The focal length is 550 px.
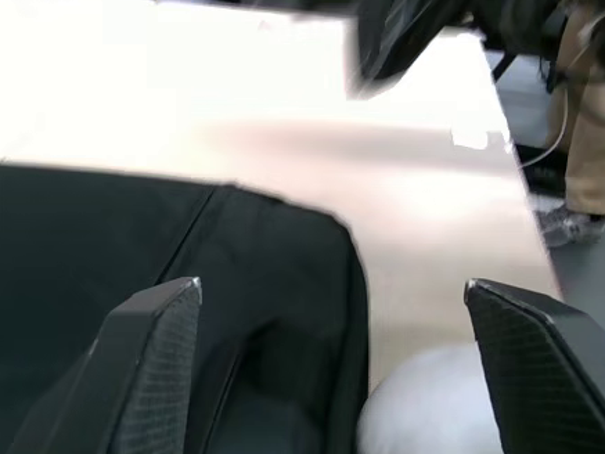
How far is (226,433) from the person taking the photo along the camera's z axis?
209 millimetres

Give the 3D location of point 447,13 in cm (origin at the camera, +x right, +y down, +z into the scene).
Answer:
(5.5, -8.2, 21.3)

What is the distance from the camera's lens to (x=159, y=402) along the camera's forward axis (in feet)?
0.232

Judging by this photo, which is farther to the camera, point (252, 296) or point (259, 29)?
point (259, 29)

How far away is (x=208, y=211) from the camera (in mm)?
311

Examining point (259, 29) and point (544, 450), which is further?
point (259, 29)

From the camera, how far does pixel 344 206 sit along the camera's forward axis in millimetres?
339

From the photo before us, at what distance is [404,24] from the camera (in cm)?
19.5

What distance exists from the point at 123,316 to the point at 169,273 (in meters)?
0.198

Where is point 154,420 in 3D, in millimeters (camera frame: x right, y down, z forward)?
(-19, 25, 68)

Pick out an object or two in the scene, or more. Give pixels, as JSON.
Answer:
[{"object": "laptop bag", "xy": [4, 327]}]

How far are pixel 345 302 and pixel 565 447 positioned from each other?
0.207m

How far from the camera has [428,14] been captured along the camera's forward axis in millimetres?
203

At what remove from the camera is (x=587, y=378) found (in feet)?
0.215

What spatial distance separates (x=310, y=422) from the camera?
0.723 ft

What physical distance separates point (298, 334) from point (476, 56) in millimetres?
388

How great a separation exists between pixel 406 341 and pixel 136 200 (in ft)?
0.543

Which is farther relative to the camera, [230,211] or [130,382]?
[230,211]
